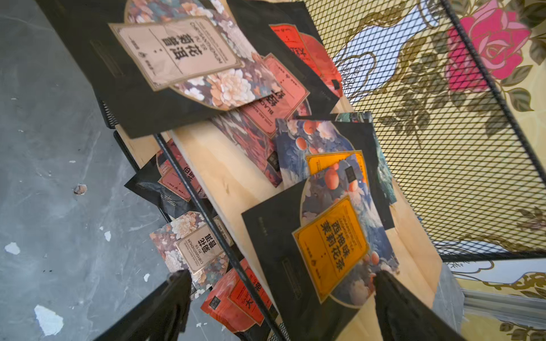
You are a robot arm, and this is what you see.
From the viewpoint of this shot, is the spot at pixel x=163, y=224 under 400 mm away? Yep
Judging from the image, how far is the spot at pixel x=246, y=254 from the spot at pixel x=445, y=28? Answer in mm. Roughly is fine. 513 mm
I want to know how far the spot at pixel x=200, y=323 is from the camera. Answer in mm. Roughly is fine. 210 mm
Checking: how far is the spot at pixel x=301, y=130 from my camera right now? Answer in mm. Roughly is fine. 126 mm
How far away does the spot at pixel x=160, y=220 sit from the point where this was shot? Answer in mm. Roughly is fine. 219 mm
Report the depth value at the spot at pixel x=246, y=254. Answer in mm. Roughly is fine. 94 mm
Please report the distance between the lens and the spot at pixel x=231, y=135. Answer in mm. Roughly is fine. 105 mm
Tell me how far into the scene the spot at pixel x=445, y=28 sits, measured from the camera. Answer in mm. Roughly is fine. 361 mm
